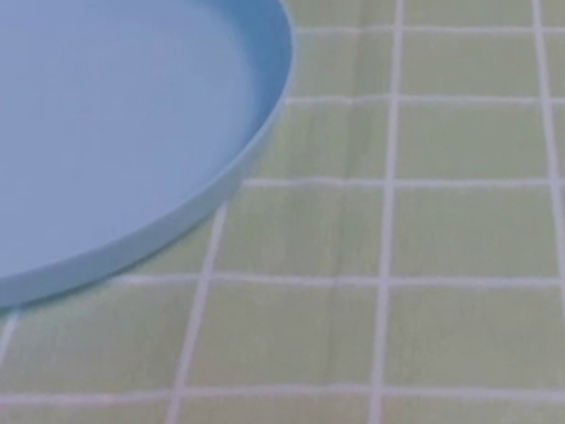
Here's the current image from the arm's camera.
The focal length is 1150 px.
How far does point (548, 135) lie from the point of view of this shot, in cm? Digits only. 36.0
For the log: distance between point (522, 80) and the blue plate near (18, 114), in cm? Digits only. 16.7
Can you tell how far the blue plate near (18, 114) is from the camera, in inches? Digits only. 15.1
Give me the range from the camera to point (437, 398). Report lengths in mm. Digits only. 289
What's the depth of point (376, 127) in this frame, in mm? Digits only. 369
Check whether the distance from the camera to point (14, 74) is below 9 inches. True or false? False
